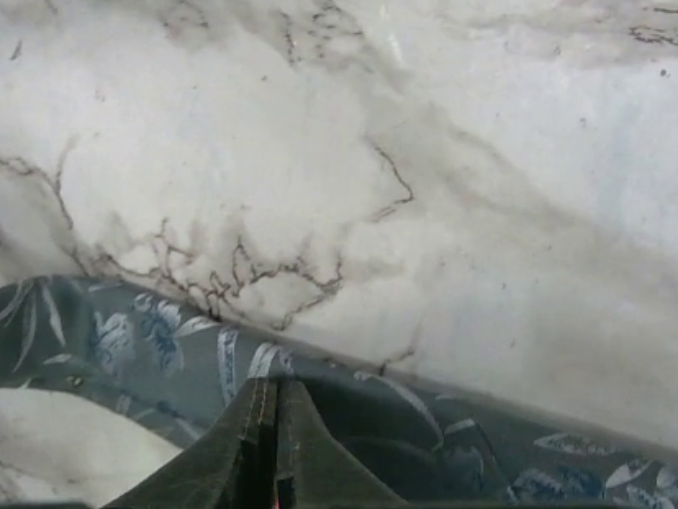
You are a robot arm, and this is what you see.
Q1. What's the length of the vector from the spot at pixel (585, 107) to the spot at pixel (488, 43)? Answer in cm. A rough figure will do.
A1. 2 centimetres

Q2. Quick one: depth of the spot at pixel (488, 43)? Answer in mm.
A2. 133 millimetres

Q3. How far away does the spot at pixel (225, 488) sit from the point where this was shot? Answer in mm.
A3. 81 millimetres

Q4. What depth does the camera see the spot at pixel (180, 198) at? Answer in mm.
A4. 171 millimetres

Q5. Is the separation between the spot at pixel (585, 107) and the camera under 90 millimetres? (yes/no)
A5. No

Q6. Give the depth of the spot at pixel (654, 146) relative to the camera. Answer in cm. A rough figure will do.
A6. 12 centimetres

